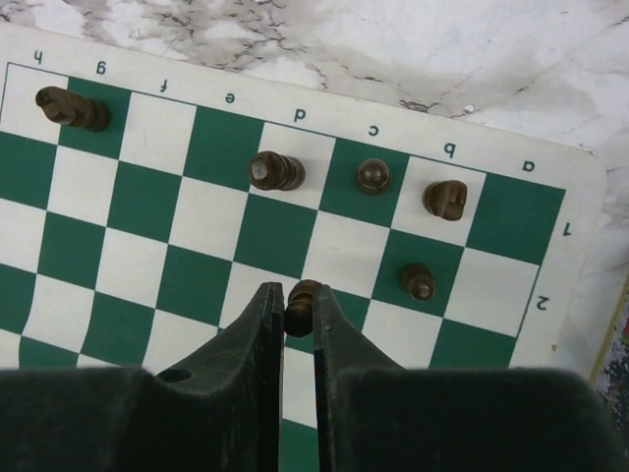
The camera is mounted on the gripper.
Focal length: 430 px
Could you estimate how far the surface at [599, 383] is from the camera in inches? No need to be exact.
8
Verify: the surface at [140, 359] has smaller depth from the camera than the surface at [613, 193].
No
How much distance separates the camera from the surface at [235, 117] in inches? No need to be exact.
9
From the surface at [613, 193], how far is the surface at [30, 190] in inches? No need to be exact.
12
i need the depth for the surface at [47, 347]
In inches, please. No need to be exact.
10
